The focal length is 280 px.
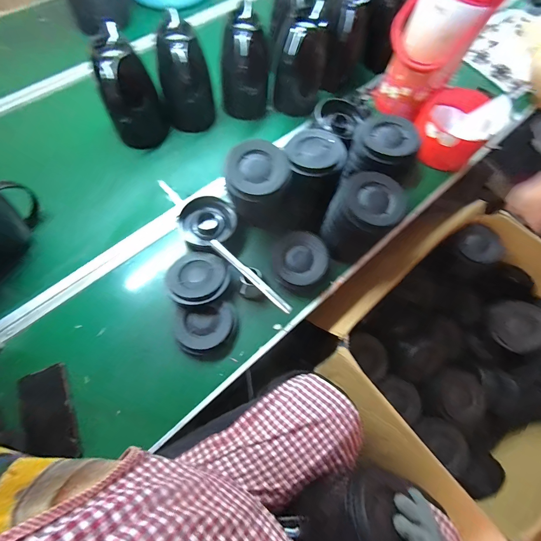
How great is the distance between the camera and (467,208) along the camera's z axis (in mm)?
777

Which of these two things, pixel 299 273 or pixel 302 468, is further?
pixel 299 273

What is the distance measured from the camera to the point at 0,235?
539mm

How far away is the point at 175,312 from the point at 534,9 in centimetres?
159.8

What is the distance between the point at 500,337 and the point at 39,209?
1.132 m

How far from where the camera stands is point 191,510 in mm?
264

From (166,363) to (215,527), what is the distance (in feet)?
1.003

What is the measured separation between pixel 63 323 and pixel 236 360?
1.110ft

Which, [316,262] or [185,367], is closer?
[185,367]

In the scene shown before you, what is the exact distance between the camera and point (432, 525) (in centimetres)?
34.8

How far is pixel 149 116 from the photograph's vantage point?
663mm

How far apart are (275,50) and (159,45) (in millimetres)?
262

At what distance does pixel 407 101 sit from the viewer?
745 mm

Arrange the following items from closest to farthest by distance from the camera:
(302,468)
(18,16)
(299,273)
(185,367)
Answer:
(302,468)
(185,367)
(299,273)
(18,16)

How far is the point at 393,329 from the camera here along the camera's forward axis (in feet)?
2.277

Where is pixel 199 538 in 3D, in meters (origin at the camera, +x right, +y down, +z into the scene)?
(-0.062, 0.232, 0.247)

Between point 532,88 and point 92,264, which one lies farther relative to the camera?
point 532,88

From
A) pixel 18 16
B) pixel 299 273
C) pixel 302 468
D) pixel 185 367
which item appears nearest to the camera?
pixel 302 468

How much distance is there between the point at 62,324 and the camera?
546 millimetres

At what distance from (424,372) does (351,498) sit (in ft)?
1.489

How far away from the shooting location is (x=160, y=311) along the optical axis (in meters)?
0.554

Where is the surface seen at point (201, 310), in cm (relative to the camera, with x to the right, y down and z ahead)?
(-13.3, 7.7, 54.7)

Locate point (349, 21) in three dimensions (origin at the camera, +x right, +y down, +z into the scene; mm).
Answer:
(182, -574, 657)
